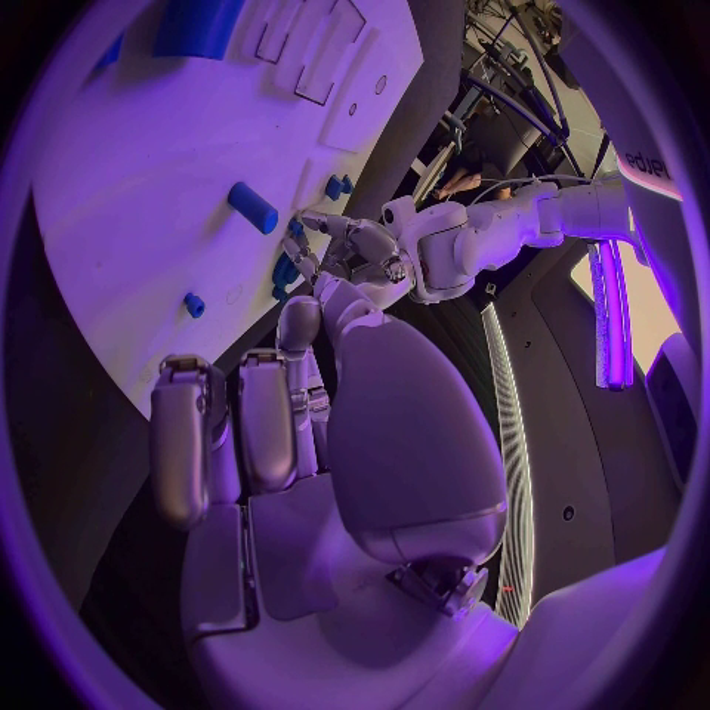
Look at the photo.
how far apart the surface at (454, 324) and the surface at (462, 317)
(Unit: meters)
0.378 m

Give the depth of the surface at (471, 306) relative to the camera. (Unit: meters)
2.681 m

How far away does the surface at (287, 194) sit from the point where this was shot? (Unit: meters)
0.180 m

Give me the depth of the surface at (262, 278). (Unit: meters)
0.244 m

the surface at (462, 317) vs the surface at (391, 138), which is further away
the surface at (462, 317)

